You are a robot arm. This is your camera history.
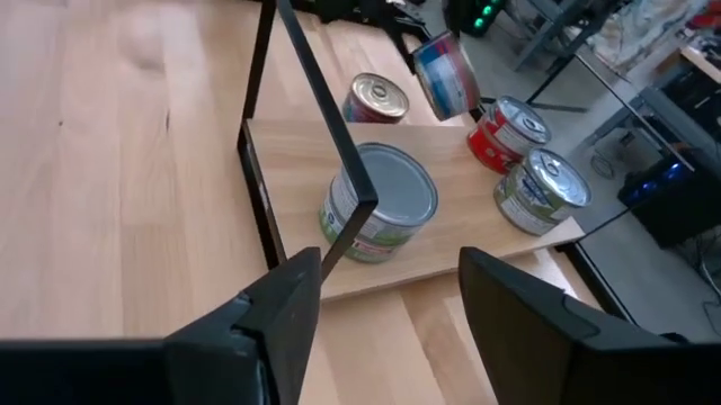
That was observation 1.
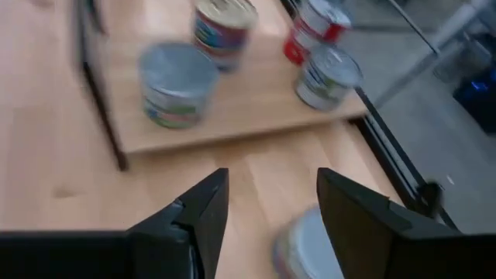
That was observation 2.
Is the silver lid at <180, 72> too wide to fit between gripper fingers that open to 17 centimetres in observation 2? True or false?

False.

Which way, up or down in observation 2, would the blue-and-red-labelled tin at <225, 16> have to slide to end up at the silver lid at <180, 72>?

Down.

